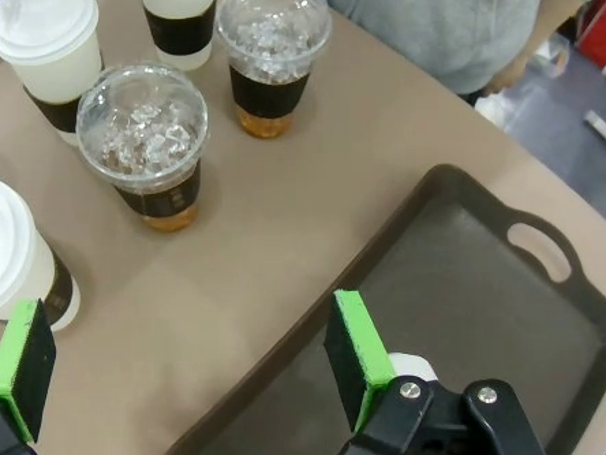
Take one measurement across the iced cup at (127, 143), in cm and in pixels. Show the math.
Physical span ≈ 8.2 cm
Endpoints: (79, 137), (200, 153)
Span in the image = sqrt((200 - 79)^2 + (153 - 137)^2) = 122 px
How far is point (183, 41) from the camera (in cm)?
49.6
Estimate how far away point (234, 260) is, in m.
0.44
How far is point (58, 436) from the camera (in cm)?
35.5
